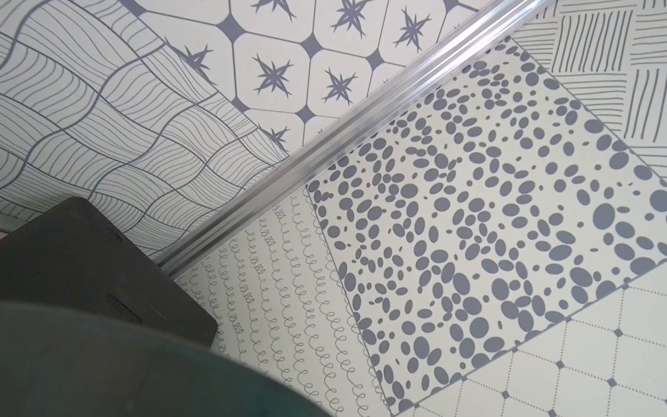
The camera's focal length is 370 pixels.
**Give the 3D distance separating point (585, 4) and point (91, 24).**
I'd say 53.7cm.

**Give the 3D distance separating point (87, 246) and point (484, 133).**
I'd say 47.0cm.

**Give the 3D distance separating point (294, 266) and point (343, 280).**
I'd say 8.2cm.

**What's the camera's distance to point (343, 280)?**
46.3cm or so.

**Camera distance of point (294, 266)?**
About 51.1cm.

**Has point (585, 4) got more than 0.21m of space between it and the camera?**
yes

